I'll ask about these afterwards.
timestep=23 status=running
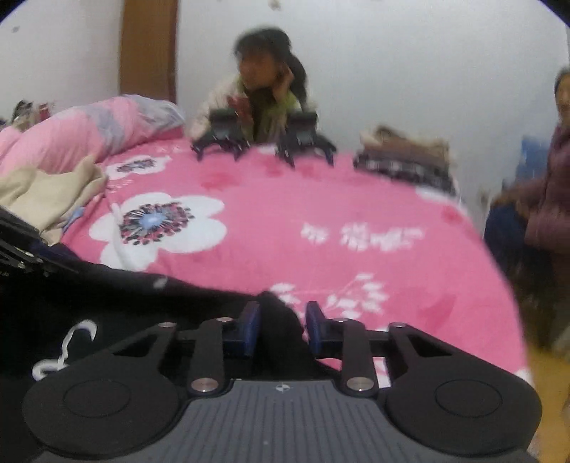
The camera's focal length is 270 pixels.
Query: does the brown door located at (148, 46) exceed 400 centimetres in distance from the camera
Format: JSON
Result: {"value": false}
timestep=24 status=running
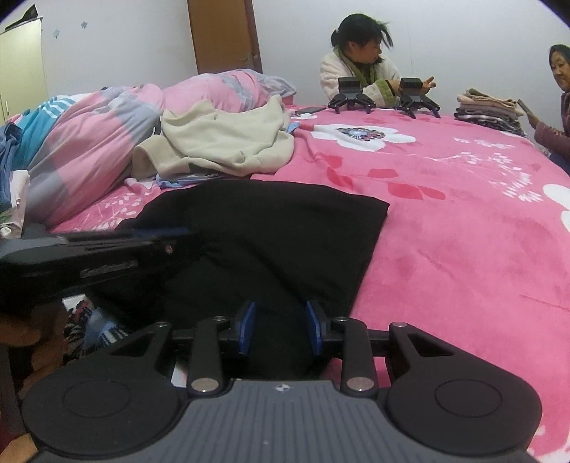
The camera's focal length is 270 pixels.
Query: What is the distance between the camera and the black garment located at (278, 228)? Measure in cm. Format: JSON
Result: {"value_cm": 21.7}
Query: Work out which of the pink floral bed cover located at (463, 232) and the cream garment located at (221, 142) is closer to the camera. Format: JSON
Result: {"value": "pink floral bed cover"}
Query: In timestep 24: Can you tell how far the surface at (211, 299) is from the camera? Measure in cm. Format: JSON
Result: {"value_cm": 15.6}
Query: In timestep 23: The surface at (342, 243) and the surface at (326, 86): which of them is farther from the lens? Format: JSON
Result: {"value": "surface at (326, 86)"}
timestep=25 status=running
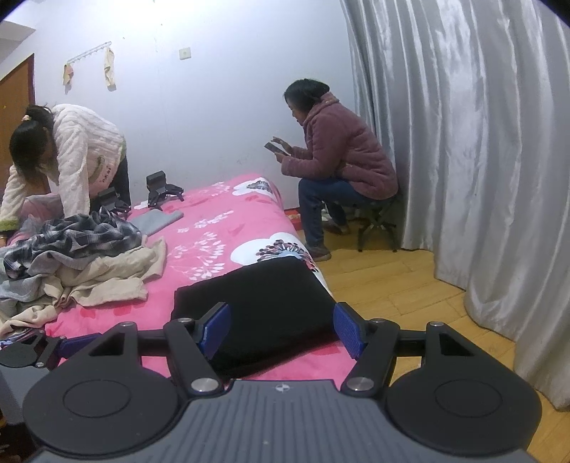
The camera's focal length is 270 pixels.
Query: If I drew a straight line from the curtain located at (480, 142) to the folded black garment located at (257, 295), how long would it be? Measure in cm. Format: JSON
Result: {"value_cm": 92.3}
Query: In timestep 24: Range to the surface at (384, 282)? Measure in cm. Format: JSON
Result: {"value_cm": 17.0}
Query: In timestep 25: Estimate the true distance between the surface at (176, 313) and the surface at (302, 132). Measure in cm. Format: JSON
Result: {"value_cm": 165.7}
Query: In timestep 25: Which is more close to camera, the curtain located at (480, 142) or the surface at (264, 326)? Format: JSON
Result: {"value": "surface at (264, 326)"}
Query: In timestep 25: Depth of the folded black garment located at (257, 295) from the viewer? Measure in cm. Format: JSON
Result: {"value_cm": 38.4}
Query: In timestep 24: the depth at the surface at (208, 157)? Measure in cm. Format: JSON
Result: {"value_cm": 37.6}
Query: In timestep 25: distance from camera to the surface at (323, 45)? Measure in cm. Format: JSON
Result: {"value_cm": 147.6}
